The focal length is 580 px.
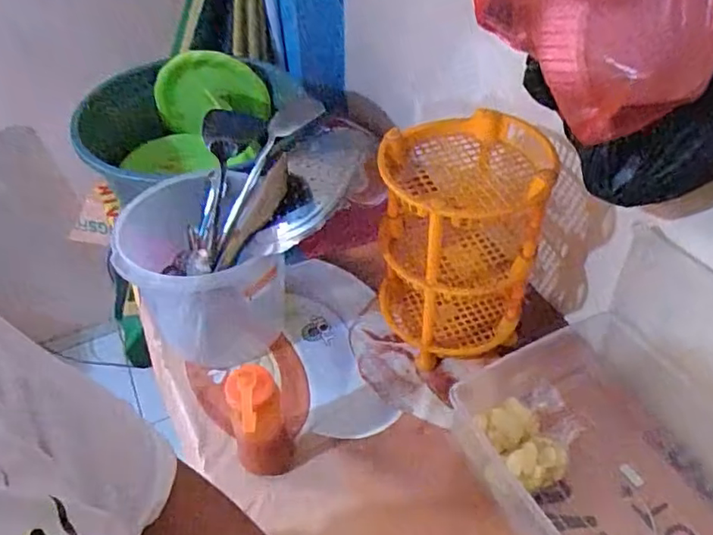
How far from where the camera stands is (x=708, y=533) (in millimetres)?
726

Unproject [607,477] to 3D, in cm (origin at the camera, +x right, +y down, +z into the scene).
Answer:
(34.2, 28.6, 79.0)

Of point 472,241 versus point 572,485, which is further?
point 472,241

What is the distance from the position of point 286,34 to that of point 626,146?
1.213 meters

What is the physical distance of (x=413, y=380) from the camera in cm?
92.0

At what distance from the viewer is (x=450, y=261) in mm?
885

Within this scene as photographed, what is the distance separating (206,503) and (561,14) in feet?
1.671

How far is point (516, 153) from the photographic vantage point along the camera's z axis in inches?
31.59

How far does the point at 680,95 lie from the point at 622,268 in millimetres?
330

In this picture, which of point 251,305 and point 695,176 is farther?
point 251,305

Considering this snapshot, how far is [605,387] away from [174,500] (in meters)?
0.668

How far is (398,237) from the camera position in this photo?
90.0 centimetres

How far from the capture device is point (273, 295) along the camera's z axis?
3.363 ft

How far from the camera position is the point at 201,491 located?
0.448 meters

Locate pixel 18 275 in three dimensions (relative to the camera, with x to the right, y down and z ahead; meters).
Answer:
(-0.925, 0.022, 1.587)

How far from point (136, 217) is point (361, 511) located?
0.565 m

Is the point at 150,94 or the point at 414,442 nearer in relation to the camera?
the point at 414,442

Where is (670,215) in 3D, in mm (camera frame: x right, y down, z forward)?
(391, -65, 722)

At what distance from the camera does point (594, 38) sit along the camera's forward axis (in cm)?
50.4

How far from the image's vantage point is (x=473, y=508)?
0.742 m

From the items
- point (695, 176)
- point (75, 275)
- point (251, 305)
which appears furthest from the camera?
point (75, 275)

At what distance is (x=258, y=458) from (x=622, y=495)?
49.9cm

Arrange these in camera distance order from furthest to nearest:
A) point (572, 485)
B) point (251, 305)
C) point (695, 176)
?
point (251, 305) → point (572, 485) → point (695, 176)
